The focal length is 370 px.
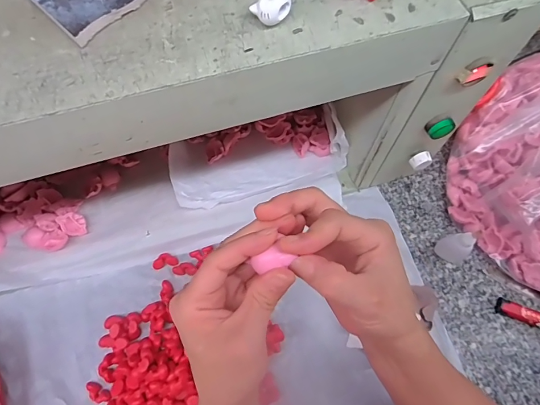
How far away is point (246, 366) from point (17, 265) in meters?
0.382

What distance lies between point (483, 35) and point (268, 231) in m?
0.246

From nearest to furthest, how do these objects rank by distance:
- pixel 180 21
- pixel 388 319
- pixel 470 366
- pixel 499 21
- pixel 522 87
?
pixel 388 319 < pixel 180 21 < pixel 499 21 < pixel 470 366 < pixel 522 87

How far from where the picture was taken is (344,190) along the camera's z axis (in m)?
0.535

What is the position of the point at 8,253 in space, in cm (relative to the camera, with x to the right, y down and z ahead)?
(-33.1, 6.4, 46.3)

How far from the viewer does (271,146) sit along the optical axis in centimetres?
54.7

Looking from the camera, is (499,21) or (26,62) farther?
(499,21)

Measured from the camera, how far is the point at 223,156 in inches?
20.90

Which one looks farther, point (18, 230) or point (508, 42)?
point (18, 230)

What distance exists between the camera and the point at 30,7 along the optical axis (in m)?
0.265

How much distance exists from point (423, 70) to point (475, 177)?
0.801 ft

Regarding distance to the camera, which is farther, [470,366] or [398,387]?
[470,366]

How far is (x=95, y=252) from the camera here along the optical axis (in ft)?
1.537

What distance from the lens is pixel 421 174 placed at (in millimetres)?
559

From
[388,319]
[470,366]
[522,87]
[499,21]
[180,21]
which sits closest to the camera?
[388,319]

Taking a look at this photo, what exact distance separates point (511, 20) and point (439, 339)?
0.346m

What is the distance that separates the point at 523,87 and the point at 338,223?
0.480m

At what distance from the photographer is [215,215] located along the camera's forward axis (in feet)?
1.626

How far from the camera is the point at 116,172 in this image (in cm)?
51.3

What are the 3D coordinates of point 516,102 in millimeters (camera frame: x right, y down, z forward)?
(336, -137, 522)

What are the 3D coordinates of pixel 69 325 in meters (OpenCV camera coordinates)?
(-0.244, 0.149, 0.446)

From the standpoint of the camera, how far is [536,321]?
18.37 inches

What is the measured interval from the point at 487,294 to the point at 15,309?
593 mm
